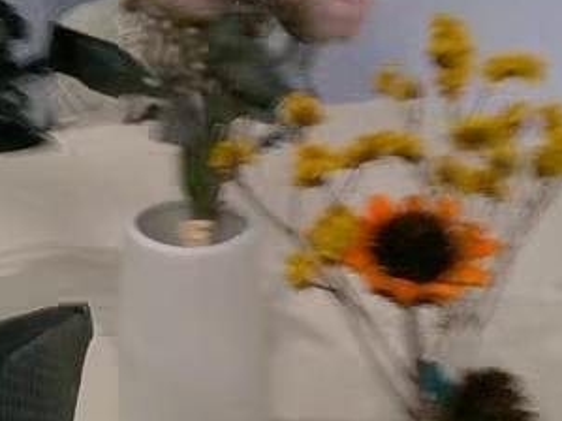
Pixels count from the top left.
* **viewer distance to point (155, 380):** 30.9 cm
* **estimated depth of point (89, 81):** 36.5 cm
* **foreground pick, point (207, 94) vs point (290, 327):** Point (207, 94)
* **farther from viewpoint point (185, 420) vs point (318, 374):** Point (318, 374)
